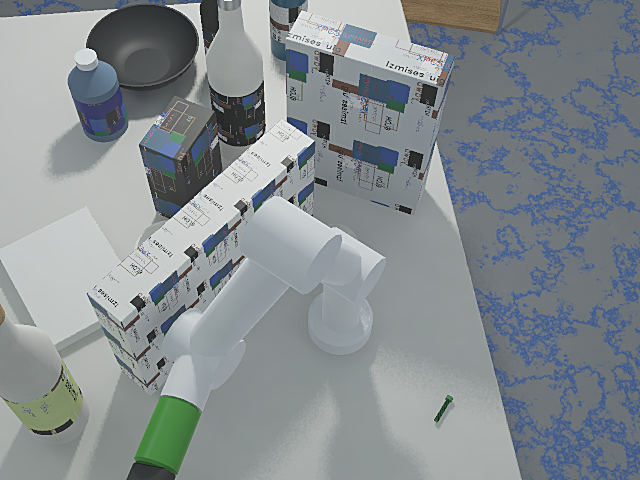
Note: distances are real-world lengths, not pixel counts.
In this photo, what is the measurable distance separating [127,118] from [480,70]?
137.3cm

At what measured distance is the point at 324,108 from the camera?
1.112 meters

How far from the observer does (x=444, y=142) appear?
228.1 cm

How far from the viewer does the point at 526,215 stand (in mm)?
2168

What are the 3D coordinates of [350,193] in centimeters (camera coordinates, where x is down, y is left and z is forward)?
(-6.8, -4.5, 125.2)

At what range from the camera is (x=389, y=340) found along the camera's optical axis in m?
1.137

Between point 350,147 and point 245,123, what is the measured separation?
0.516ft

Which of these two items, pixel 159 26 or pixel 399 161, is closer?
pixel 399 161

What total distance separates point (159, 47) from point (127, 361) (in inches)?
22.99

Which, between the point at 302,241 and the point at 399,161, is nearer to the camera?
the point at 302,241

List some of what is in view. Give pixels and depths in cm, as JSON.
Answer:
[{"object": "bowl", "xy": [145, 45], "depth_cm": 139.0}]

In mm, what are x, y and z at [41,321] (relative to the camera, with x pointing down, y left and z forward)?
(107, 364, 1115)

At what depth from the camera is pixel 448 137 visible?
229.0 cm

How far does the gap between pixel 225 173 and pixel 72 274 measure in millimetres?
296

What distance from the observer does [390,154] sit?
1140 mm

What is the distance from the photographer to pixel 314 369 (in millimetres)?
1113

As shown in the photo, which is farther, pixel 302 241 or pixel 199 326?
pixel 199 326

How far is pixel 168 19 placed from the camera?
4.525ft
